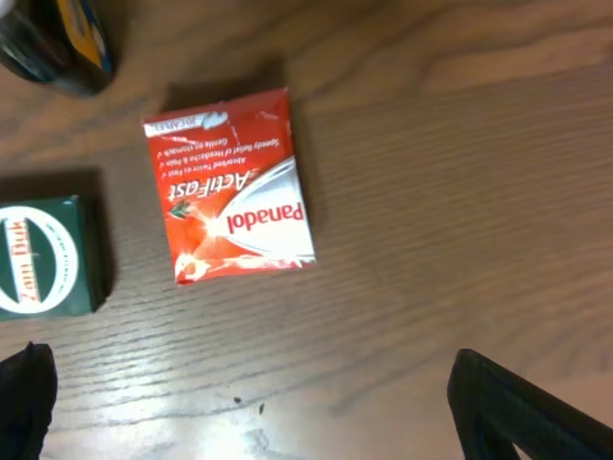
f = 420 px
> Scanning this image right to left, as in Arabic, would you reach the dark bottle at (41, 33) after or before the centre?
after
> If this photo were mirrored left to right, would the dark bottle at (41, 33) end up on the right half?
yes
